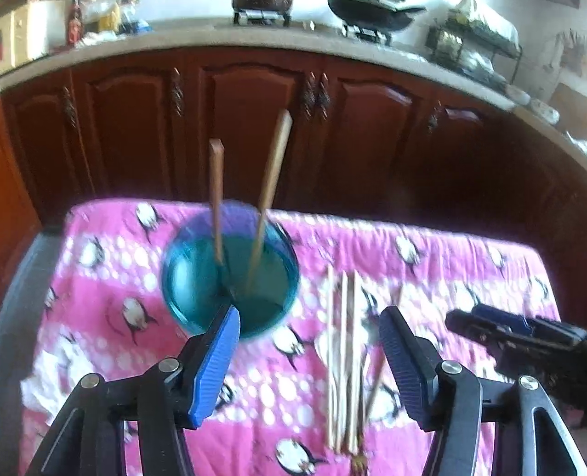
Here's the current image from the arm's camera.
Say how far the point at <145, 240> is from the point at <210, 438>.
(A) 12.5 centimetres
(B) 26.6 centimetres
(C) 56.6 centimetres
(D) 120.2 centimetres
(B)
I need to know: is the point at <65, 206> nearer the camera than the point at <183, 306> is?
(A) No
(B) Yes
(A)
Could you estimate how far the point at <210, 438> is from the camera?
(A) 22.1 centimetres
(B) 37.5 centimetres
(C) 63.8 centimetres
(A)
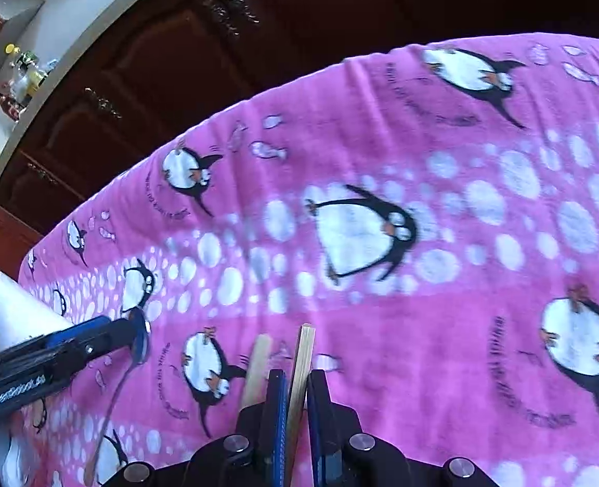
Say how far the point at <499, 203> is from the point at <212, 382>.
(A) 2.3 centimetres
(B) 4.5 centimetres
(C) 17.1 centimetres
(D) 8.7 centimetres
(C)
I need to know: is the point at <283, 42> nearer the camera than the point at <212, 382> is?
(A) No
(B) Yes
(A)
Could you estimate how far the point at <171, 135> is from the camera?
(A) 83.9 centimetres
(B) 42.2 centimetres
(A)
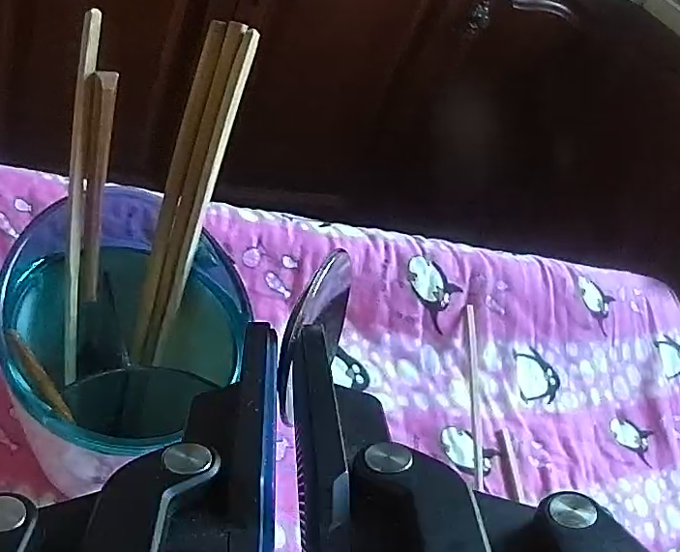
Say how far the point at <428, 117> is from the point at <517, 308>.
(A) 33.7 centimetres
(B) 16.1 centimetres
(C) 70.5 centimetres
(D) 147.6 centimetres
(C)
I need to know: is the point at <29, 255> nearer the camera than the point at <428, 117> is?
(A) No
(B) Yes
(B)
Could you estimate how far the point at <45, 321> is from the camera?
(A) 14.8 centimetres
(B) 26.2 centimetres
(B)
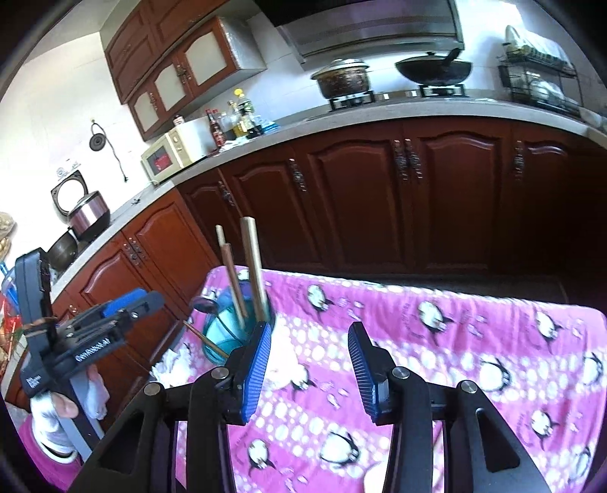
Say how far the point at <432, 398> is from the point at <468, 359>.
(A) 26.8 centimetres
(B) 43.2 centimetres
(C) 69.7 centimetres
(D) 16.6 centimetres
(A)
I need to know: is the point at <407, 275> nearer the camera than the point at <468, 359> is?
(A) No
(B) Yes
(A)
Could you estimate how far the point at <115, 285> is from the camera?
(A) 134.7 centimetres
(B) 86.3 centimetres
(B)
